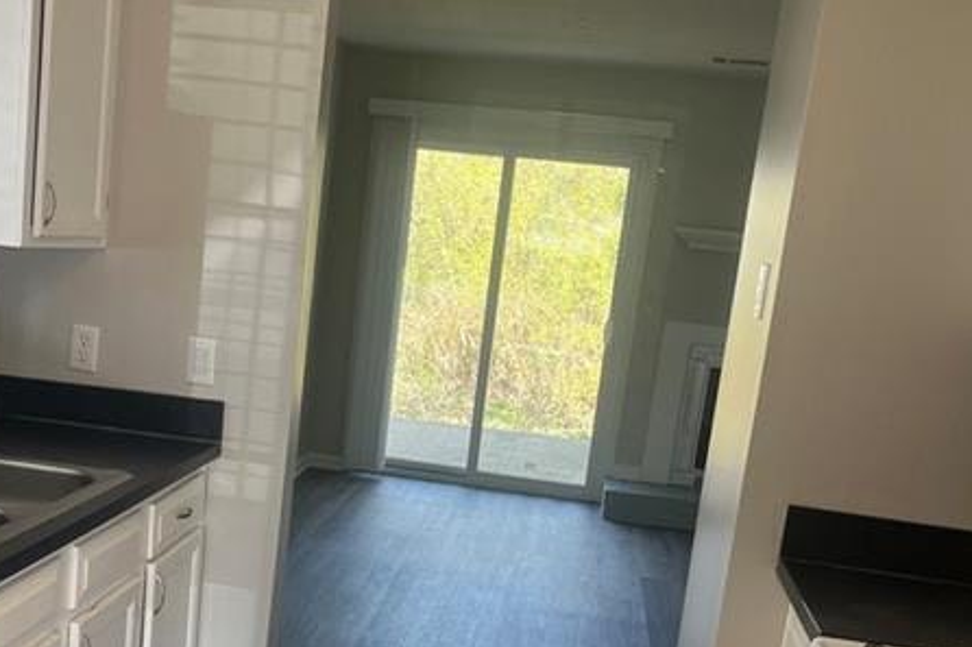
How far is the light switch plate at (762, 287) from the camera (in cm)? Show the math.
Edges: (766, 262), (758, 320)
True size ≈ 12.7 cm
Size in pixels = sqrt((766 - 758)^2 + (320 - 262)^2) = 59 px
Focal length ≈ 1100 px
Depth = focal length * true size / size in pixels = 1100 * 12.7 / 59 = 236.8 cm
